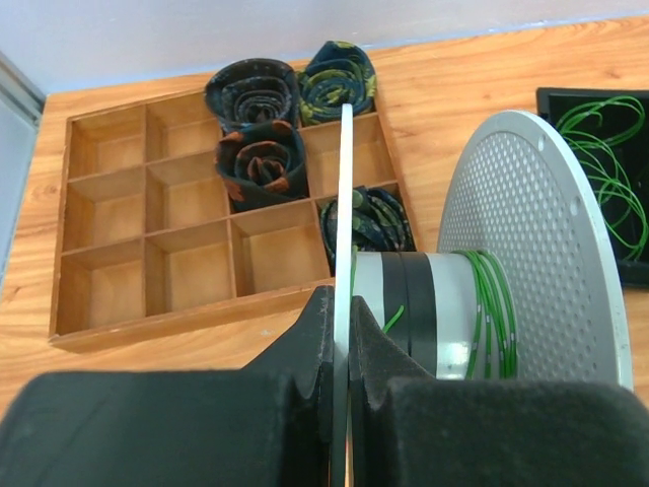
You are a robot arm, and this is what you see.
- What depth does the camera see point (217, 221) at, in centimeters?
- Around 42.7 cm.
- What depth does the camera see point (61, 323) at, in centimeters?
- Around 41.0 cm.
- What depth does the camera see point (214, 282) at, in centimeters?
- Around 44.8 cm.
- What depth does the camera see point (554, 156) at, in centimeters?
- Around 12.6 cm.
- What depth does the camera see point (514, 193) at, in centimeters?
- Around 15.3 cm.
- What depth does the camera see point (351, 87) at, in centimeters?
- Around 48.3 cm.
